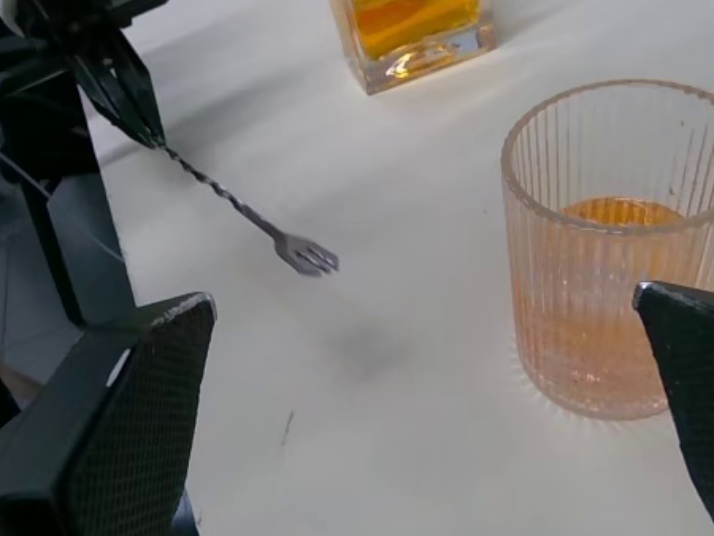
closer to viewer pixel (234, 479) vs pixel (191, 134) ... Pixel (234, 479)
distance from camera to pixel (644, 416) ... 8 inches
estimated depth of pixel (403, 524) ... 8 inches
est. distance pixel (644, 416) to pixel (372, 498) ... 4 inches
